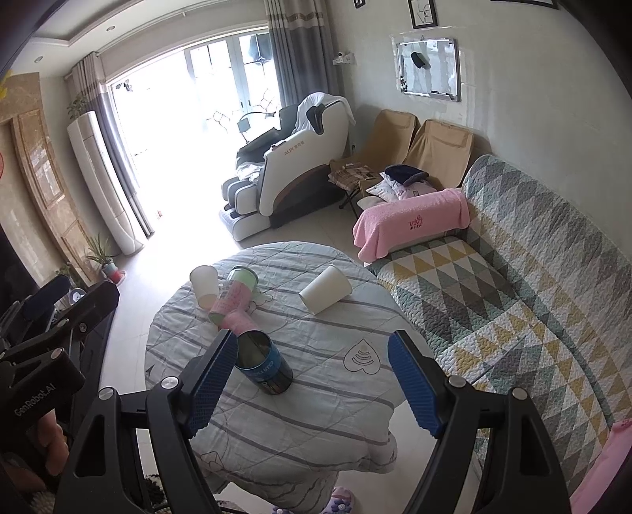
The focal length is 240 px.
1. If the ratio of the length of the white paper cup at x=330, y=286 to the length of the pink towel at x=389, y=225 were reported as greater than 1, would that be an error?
yes
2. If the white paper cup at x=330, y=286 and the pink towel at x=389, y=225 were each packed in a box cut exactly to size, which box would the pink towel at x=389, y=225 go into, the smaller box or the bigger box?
the bigger box
